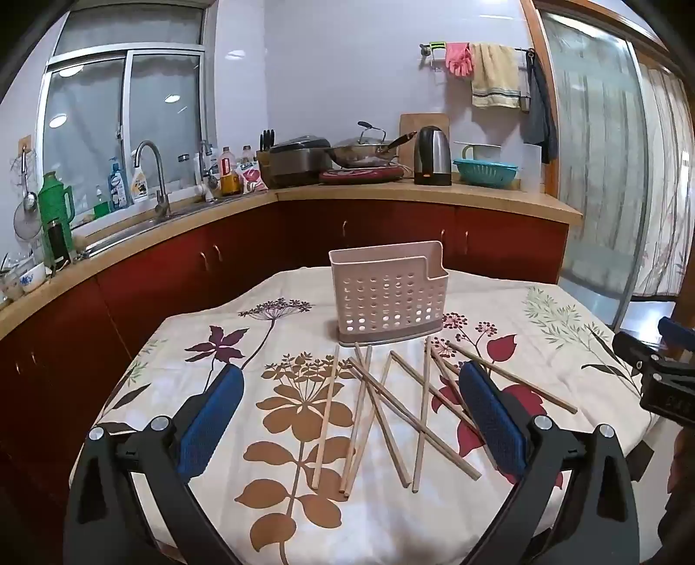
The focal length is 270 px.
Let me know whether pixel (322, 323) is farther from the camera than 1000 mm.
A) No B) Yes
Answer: A
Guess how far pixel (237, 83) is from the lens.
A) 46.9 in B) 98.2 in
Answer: A
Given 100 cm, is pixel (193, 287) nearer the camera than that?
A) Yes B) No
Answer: A
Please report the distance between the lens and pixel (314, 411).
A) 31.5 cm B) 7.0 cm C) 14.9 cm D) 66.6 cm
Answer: A
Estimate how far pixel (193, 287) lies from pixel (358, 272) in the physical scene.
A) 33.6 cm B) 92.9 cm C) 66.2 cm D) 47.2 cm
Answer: C
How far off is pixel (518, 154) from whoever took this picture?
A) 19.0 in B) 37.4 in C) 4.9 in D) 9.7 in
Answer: B
